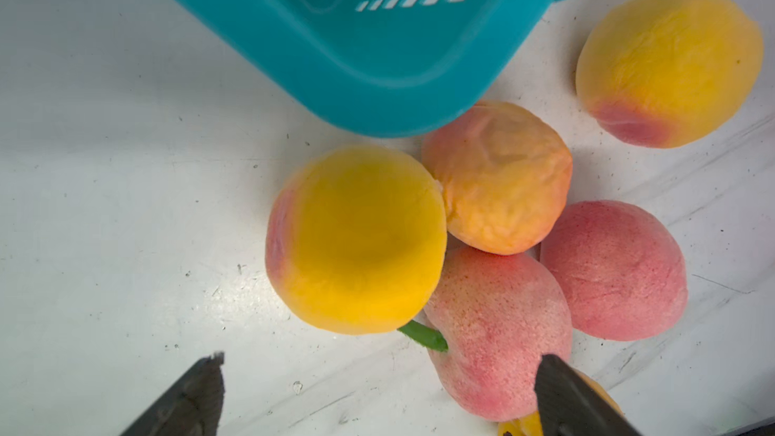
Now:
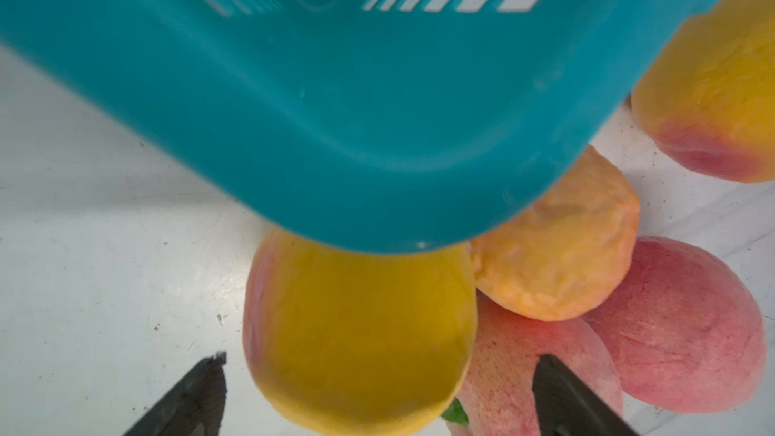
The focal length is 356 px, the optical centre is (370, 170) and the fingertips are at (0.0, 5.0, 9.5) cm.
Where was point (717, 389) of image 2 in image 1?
[647, 314]
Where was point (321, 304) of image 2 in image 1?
[330, 216]
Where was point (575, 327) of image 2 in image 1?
[531, 263]
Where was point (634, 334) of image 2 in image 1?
[582, 274]
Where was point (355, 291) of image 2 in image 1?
[356, 205]
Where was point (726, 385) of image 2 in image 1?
[654, 310]
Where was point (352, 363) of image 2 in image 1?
[353, 257]
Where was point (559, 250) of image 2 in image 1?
[508, 188]
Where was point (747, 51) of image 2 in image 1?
[651, 41]
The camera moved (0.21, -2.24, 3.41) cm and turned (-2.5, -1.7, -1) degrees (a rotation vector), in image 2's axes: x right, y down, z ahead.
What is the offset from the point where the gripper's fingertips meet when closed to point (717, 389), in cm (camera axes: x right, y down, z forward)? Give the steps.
Match in image 1: (647, 314)
Lens distortion: small
Without the rotation = (647, 314) rotated by (2.5, 1.7, 1) degrees = (657, 304)
Shift in y = 304 − 389 = -85 px
Pixels from centre = 304 − 170 = 134 px
Depth = (focal length × move down − pixels from centre × move ahead) / shift = (356 × (-2.24) − 134 × 3.41) / (-85) = (-797.44 − 456.94) / (-85) = -1254.38 / (-85) = 14.8 cm
Right of the camera ≈ 14.5 cm
Down from the camera ≈ 8.6 cm
Offset = (right, down, depth) − fingertips = (14.5, 8.6, 14.8) − (0.0, 5.0, 9.5) = (14.5, 3.6, 5.3) cm
Between the fingers? no
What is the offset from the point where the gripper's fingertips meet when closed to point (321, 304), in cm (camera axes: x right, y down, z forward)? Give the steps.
Match in image 1: (330, 216)
Lens distortion: small
Without the rotation = (330, 216) rotated by (2.5, 1.7, 1) degrees = (340, 200)
Shift in y = 200 − 304 = -104 px
Pixels from centre = 200 − 170 = 30 px
Depth = (focal length × move down − pixels from centre × move ahead) / shift = (356 × (-2.24) − 30 × 3.41) / (-104) = (-797.44 − 102.3) / (-104) = -899.74 / (-104) = 8.7 cm
Right of the camera ≈ -1.2 cm
Down from the camera ≈ 3.1 cm
Offset = (right, down, depth) − fingertips = (-1.2, 3.1, 8.7) − (0.0, 5.0, 9.5) = (-1.2, -1.9, -0.8) cm
Between the fingers? no
